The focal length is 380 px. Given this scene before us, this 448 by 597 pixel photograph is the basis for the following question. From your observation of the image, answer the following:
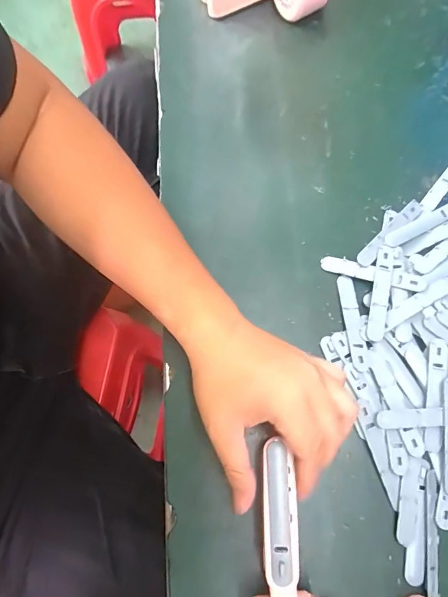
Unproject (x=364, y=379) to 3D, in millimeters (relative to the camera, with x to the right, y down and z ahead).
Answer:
(123, 73, 318)

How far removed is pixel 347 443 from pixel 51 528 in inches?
11.84

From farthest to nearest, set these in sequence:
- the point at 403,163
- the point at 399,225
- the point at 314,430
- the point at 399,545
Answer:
1. the point at 403,163
2. the point at 399,225
3. the point at 399,545
4. the point at 314,430

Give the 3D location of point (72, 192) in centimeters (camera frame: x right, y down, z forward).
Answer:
(-11.4, -7.7, 30.1)

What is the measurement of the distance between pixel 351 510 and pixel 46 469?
306 mm

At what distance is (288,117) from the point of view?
44.6 cm

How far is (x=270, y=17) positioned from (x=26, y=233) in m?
0.404

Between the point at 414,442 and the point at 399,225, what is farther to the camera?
the point at 399,225

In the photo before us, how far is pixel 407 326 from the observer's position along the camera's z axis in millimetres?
335

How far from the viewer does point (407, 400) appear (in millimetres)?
312

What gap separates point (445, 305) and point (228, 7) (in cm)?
42.9

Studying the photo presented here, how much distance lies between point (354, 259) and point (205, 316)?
0.557 feet

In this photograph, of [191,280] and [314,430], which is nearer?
[314,430]

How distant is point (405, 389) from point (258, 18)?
48.1 centimetres

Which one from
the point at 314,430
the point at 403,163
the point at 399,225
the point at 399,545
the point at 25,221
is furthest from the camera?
the point at 25,221

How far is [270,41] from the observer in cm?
49.7

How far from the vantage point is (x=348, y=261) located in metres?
0.365

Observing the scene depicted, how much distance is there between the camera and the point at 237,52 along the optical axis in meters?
0.477

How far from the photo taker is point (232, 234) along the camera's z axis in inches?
15.90

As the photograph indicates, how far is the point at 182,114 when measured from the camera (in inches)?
17.90

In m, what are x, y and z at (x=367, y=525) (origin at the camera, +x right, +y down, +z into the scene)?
(0.118, 0.187, 0.284)

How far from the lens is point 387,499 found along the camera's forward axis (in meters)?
0.289

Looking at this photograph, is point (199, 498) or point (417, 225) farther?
point (417, 225)
